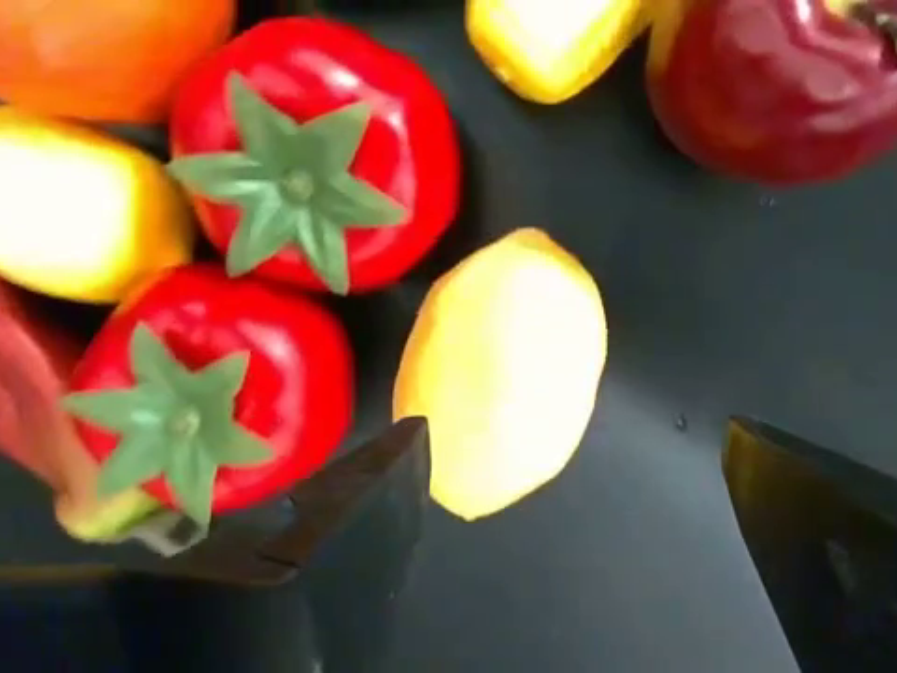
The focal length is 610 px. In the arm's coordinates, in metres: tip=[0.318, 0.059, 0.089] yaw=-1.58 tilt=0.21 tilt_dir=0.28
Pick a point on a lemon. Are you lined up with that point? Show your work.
Lemon: pixel (501, 365)
Going straight down, the gripper lands at: (577, 371)
Error right in the image ≈ -0.020 m
Error up in the image ≈ 0.003 m
Image right, in the arm's axes = (cos(yaw), sin(yaw)) = (cos(-1.58), sin(-1.58)) = (-0.009, -1.000)
Image up, in the arm's axes = (-sin(yaw), cos(yaw)) = (1.000, -0.009)
Move = error right * image right + error up * image up = -0.020 * (-0.009, -1.000) + 0.003 * (1.000, -0.009) = (0.003, 0.020) m
Goal = tip + move = (0.318, 0.059) + (0.003, 0.020) = (0.321, 0.079) m
Distance to move = sqrt(0.003^2 + 0.020^2) = 0.02022 m
Lined up (within 0.02 m)? 0.02022 >= 0.02, so no
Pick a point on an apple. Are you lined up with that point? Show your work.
Apple: pixel (800, 75)
Going straight down, the gripper lands at: (577, 371)
Error right in the image ≈ 0.048 m
Error up in the image ≈ 0.071 m
Image right, in the arm's axes = (cos(yaw), sin(yaw)) = (cos(-1.58), sin(-1.58)) = (-0.009, -1.000)
Image up, in the arm's axes = (-sin(yaw), cos(yaw)) = (1.000, -0.009)
Move = error right * image right + error up * image up = 0.048 * (-0.009, -1.000) + 0.071 * (1.000, -0.009) = (0.071, -0.049) m
Goal = tip + move = (0.318, 0.059) + (0.071, -0.049) = (0.389, 0.010) m
Distance to move = sqrt(0.071^2 + (-0.049)^2) = 0.086 m
Lined up (within 0.02 m)? 0.086 >= 0.02, so no
